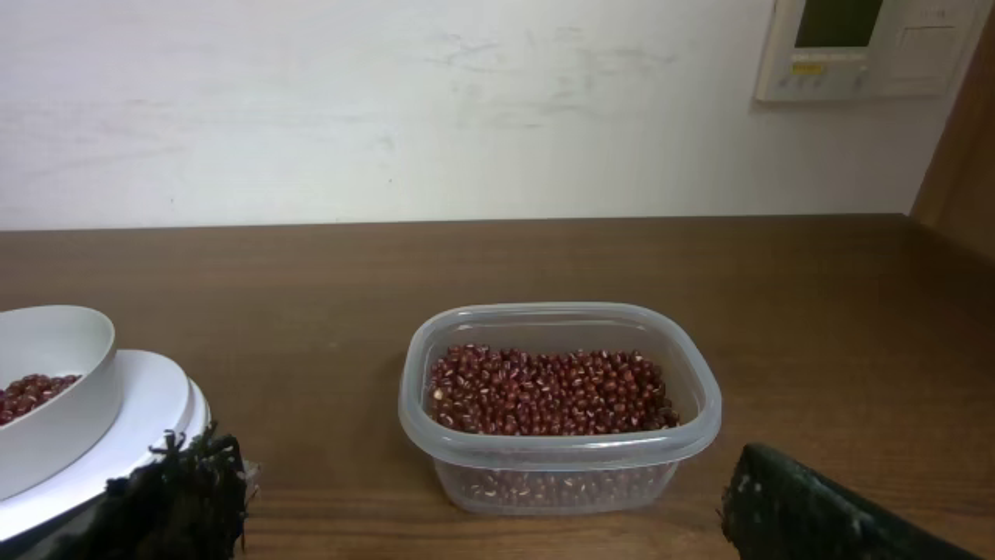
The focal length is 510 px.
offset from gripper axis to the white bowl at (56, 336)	left by 26.5 cm, down by 8.6 cm
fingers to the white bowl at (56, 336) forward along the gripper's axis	18.6 cm
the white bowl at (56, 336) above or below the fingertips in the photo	above
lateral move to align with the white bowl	left by 26.5 cm
